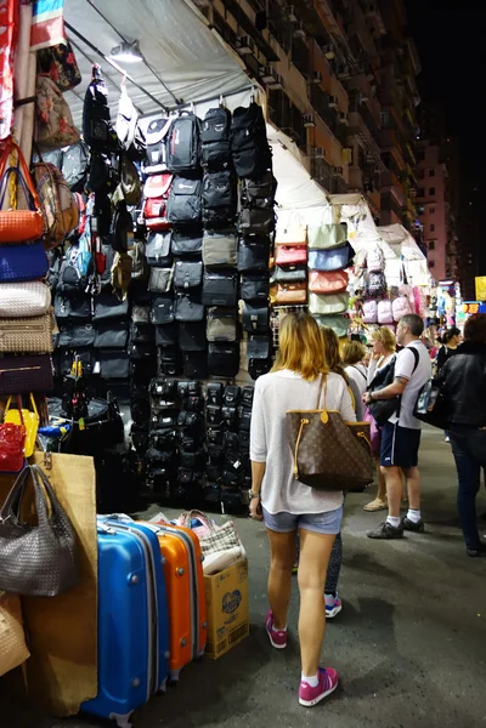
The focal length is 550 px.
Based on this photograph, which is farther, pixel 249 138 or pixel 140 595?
pixel 249 138

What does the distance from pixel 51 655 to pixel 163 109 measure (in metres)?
5.97

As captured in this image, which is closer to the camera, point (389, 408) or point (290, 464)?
point (290, 464)

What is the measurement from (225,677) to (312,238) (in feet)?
20.2

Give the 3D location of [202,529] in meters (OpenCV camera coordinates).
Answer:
(-0.27, 1.08, 3.57)

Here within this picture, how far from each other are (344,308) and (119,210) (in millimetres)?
3494

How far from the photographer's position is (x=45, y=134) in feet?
10.0

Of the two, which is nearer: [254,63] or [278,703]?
[278,703]

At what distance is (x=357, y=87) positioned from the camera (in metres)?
23.2

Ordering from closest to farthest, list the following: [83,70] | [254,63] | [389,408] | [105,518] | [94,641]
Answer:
[94,641] < [105,518] < [389,408] < [83,70] < [254,63]

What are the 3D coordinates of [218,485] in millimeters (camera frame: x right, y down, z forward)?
(-271, 1327, 5941)

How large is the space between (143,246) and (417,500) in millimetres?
4053

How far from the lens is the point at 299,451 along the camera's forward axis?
8.43 feet

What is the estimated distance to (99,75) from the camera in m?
5.19

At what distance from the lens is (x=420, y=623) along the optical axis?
11.5 ft

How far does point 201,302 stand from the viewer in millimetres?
5984

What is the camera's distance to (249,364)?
19.2ft

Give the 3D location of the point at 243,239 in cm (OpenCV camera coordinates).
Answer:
(1, -131, 576)

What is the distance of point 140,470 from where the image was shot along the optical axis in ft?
21.1

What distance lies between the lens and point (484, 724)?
254cm

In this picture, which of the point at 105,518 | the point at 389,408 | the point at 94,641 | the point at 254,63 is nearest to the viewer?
the point at 94,641

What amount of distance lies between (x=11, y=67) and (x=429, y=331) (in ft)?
59.0

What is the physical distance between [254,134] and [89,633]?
479cm
